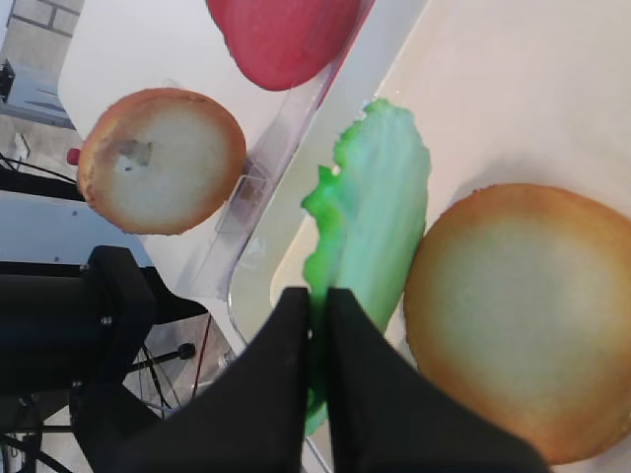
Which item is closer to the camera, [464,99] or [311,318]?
[311,318]

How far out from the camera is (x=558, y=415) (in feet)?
0.546

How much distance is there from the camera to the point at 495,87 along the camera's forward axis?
214 millimetres

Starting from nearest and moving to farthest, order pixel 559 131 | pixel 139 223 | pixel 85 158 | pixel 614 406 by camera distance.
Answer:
pixel 614 406
pixel 559 131
pixel 85 158
pixel 139 223

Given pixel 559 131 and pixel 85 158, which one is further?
pixel 85 158

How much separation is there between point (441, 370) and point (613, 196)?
0.092 m

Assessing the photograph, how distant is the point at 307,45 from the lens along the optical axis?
0.822 feet

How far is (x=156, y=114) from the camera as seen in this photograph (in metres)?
0.258

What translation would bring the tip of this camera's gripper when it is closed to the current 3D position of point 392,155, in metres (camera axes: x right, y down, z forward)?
(0.022, -0.044, 0.018)

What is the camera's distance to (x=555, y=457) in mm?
166

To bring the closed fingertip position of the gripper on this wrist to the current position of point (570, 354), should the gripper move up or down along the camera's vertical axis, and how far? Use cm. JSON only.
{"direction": "down", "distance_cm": 2.0}

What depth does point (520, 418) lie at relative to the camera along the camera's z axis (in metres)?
0.174

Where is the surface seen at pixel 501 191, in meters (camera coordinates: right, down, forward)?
(0.071, -0.012, 0.187)

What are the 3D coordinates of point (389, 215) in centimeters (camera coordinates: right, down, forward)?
(2.1, -0.2, 14.3)

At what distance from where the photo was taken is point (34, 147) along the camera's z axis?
3.305m

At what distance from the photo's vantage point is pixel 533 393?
0.172 m

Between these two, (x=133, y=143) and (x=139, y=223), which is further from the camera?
(x=139, y=223)

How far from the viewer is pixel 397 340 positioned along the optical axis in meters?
0.234

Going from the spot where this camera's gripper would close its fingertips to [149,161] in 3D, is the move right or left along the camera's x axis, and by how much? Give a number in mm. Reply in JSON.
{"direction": "left", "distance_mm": 93}

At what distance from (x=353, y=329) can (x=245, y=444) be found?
0.140ft

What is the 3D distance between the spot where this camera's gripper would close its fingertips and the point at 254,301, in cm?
16.8

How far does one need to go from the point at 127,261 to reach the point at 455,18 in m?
0.343

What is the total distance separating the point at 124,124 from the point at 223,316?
14.2 centimetres

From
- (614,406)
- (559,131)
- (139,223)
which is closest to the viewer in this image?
(614,406)

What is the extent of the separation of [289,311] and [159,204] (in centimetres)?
20.6

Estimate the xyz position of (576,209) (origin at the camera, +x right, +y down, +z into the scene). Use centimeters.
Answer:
(9.1, -0.4, 17.1)
